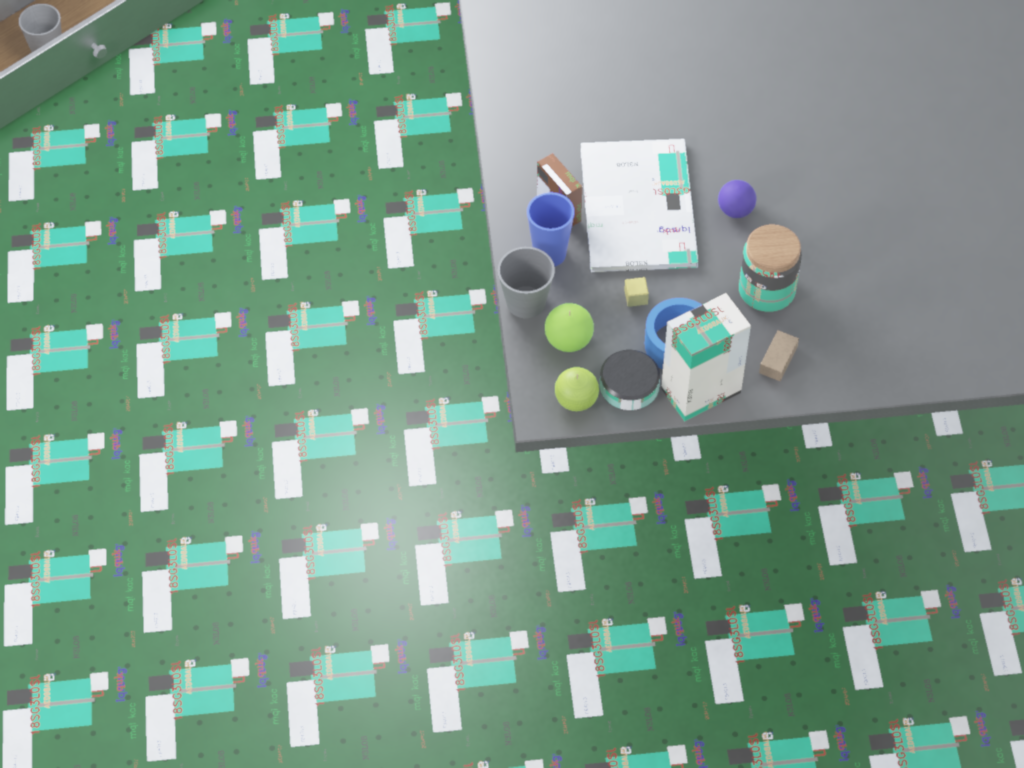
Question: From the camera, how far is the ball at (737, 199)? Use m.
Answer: 3.42

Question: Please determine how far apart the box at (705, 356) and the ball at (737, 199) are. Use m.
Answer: 0.36

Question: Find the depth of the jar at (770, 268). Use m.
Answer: 3.28

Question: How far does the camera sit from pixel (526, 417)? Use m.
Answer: 3.28

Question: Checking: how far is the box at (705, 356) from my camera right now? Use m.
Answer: 3.15

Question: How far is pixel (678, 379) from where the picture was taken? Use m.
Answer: 3.22

